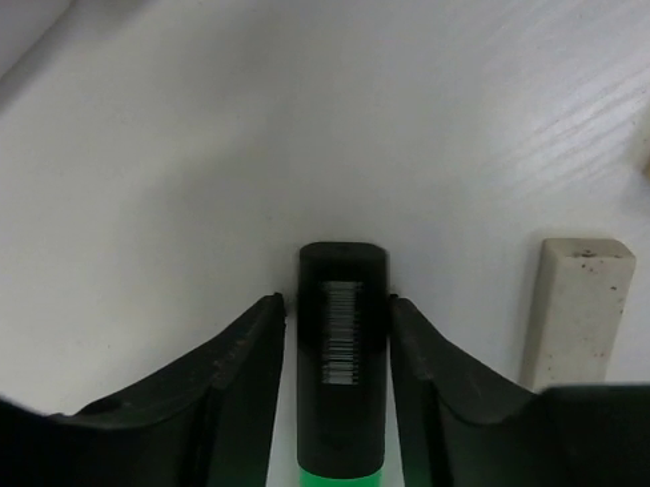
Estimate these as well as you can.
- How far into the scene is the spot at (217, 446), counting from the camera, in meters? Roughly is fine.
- 0.08 meters
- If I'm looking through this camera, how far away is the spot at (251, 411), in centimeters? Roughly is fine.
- 10 centimeters
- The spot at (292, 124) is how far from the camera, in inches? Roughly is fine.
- 5 inches
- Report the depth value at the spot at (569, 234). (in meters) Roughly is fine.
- 0.13 meters
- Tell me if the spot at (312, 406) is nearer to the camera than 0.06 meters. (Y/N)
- N
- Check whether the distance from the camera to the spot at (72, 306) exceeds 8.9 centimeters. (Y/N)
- Y
